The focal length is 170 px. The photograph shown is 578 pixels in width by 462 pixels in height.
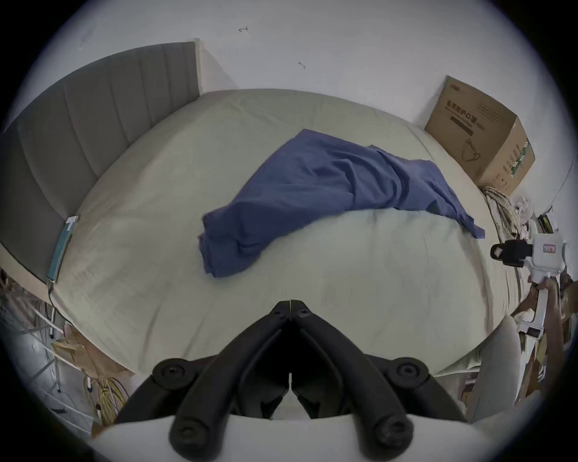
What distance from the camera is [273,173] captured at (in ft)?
0.868

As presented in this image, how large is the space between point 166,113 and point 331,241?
2.653ft

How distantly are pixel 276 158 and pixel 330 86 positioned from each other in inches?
33.71

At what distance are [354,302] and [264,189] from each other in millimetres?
185

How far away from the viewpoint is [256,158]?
11.93 inches

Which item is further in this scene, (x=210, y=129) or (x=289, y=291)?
(x=210, y=129)

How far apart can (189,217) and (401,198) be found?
0.351m

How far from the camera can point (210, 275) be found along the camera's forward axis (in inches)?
6.89

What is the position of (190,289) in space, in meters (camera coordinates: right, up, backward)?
(-0.109, -0.063, -0.162)

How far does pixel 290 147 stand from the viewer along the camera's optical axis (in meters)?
0.316

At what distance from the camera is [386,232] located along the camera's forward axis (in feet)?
0.771

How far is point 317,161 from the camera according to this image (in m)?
0.293

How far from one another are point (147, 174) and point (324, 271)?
0.382m

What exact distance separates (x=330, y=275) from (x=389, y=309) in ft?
0.287

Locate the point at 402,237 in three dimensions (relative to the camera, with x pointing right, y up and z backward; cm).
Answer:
(18.1, -0.9, -23.4)

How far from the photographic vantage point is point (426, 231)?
24.8 centimetres

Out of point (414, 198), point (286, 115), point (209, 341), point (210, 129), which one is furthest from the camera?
point (286, 115)

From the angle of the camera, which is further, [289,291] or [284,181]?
[284,181]

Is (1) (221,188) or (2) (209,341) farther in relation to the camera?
(1) (221,188)

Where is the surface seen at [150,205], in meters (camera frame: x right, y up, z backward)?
(-0.229, 0.044, -0.220)

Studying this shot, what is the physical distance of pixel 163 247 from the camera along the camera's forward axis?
184 millimetres

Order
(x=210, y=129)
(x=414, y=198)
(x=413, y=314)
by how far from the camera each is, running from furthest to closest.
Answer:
(x=210, y=129) → (x=414, y=198) → (x=413, y=314)

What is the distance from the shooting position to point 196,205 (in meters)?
0.228
